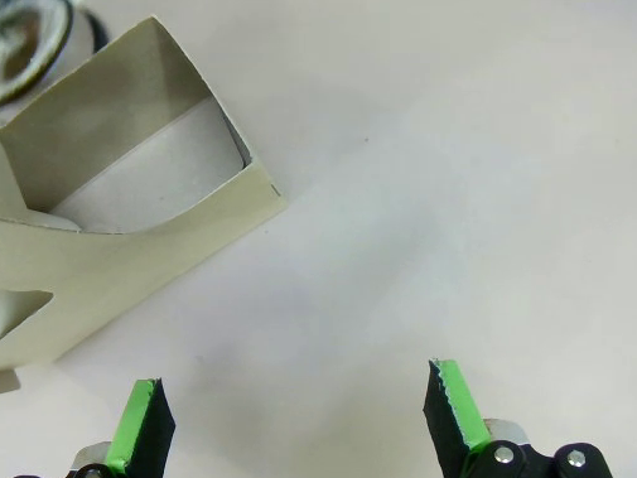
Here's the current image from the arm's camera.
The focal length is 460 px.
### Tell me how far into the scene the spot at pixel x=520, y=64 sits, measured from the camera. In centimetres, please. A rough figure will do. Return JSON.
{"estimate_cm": 25}

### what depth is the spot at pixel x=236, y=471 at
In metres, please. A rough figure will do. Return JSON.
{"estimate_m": 0.23}

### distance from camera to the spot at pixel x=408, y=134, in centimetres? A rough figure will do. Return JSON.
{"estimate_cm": 25}

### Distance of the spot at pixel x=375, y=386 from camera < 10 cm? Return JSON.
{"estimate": false}

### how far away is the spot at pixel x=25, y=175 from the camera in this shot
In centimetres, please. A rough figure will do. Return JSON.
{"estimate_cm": 21}

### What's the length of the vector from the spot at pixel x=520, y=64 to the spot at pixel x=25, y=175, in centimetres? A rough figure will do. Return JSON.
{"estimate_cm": 29}

